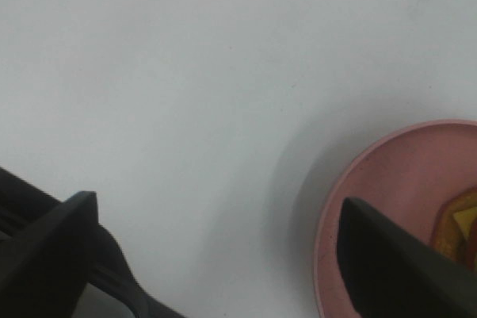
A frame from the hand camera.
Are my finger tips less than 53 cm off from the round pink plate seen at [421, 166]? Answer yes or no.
Yes.
